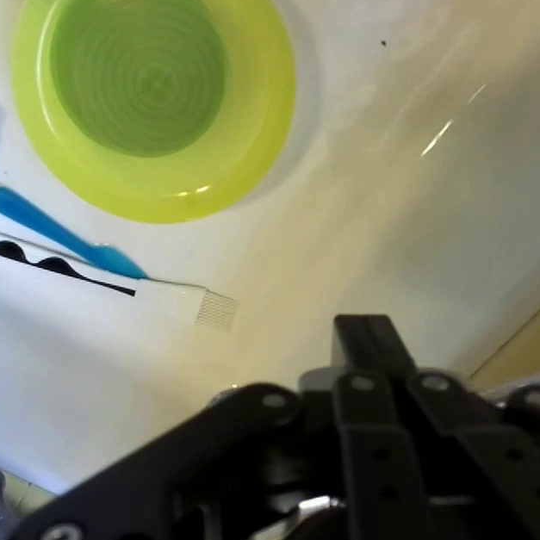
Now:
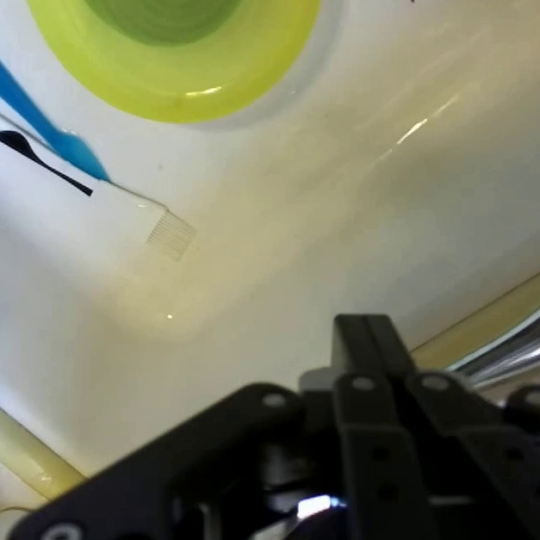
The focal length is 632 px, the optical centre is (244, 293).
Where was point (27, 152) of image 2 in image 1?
[69, 272]
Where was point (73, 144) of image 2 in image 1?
[108, 254]
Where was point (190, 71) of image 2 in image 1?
[194, 170]
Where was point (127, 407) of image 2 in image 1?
hidden
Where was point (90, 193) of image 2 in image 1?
[134, 293]
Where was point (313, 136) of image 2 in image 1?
[324, 190]
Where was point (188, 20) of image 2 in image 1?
[180, 125]
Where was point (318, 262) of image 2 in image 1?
[359, 306]
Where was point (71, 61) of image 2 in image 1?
[86, 191]
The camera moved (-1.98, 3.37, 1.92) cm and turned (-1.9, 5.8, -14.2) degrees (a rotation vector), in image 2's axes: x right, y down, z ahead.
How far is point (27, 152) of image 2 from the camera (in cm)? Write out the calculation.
Same point in image 1: (69, 272)
Lens distortion: small
Without the rotation = (69, 272) rotated by (1.9, -5.8, 14.2) degrees = (12, 198)
Shift in y = 198 - 152 = 46 px
Pixels from centre = 198 - 293 = -95 px
Depth = (focal length * move down - pixels from centre * move ahead) / shift = (632 * 3.37 - (-95) * 1.92) / 46 = (2129.84 - (-182.4)) / 46 = 2312.24 / 46 = 50.3 cm
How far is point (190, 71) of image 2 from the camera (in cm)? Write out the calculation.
Same point in image 1: (194, 170)
Lens distortion: small
Without the rotation = (194, 170) rotated by (1.9, -5.8, 14.2) degrees = (164, 130)
Shift in y = 130 - 71 = 59 px
Pixels from centre = 130 - 293 = -163 px
Depth = (focal length * move down - pixels from centre * move ahead) / shift = (632 * 3.37 - (-163) * 1.92) / 59 = (2129.84 - (-312.96)) / 59 = 2442.8 / 59 = 41.4 cm
